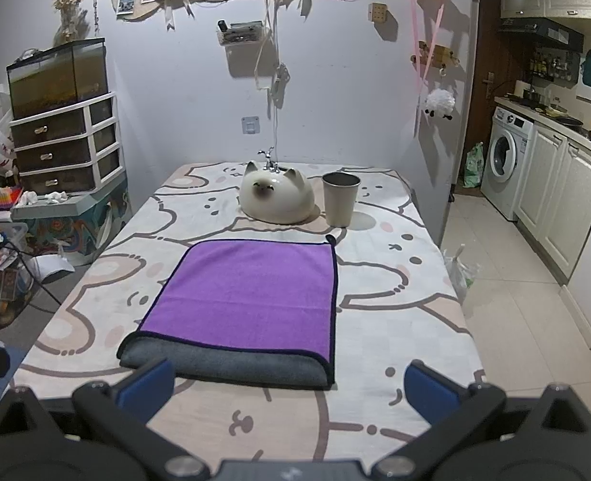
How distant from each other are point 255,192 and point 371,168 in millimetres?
490

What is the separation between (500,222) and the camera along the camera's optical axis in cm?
246.8

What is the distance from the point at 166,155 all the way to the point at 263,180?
1.870 ft

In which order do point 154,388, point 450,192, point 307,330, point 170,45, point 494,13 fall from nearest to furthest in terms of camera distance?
point 154,388, point 307,330, point 170,45, point 450,192, point 494,13

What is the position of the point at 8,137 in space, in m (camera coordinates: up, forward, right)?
(0.388, 0.883, -0.962)

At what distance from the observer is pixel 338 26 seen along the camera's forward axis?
2.987ft

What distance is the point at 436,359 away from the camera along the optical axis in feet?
1.509

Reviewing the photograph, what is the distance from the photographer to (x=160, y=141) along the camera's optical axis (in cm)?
113.9

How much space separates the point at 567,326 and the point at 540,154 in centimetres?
120.6

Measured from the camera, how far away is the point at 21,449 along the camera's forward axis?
4.5 centimetres

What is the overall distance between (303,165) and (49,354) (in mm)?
893

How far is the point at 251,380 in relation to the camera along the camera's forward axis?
0.422 meters

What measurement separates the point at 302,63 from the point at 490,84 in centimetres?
255.2

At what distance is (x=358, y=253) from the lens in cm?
69.1

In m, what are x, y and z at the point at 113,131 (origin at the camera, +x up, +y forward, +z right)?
(0.393, 1.081, -0.620)

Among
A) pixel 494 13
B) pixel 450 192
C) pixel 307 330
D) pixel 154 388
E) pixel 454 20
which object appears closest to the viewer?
pixel 154 388

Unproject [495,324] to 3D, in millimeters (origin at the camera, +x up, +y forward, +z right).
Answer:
(-385, 1519, 989)

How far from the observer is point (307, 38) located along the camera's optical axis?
93.7cm

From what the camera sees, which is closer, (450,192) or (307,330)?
(307,330)

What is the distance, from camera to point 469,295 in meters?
1.703

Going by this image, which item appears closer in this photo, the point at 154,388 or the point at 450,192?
the point at 154,388

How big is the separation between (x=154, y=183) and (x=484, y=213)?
2.452m

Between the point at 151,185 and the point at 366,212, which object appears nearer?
the point at 366,212
